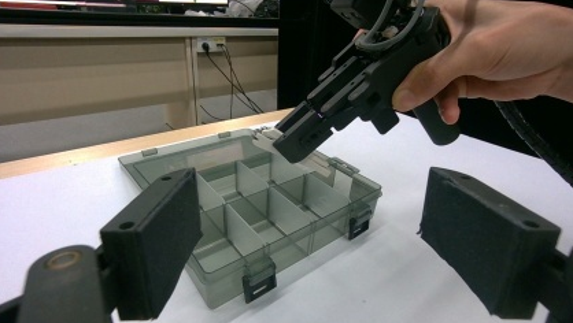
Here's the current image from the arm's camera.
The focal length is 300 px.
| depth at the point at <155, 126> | 208.9 cm |
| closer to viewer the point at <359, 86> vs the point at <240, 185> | the point at <359, 86> |
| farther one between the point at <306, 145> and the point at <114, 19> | the point at <114, 19> |
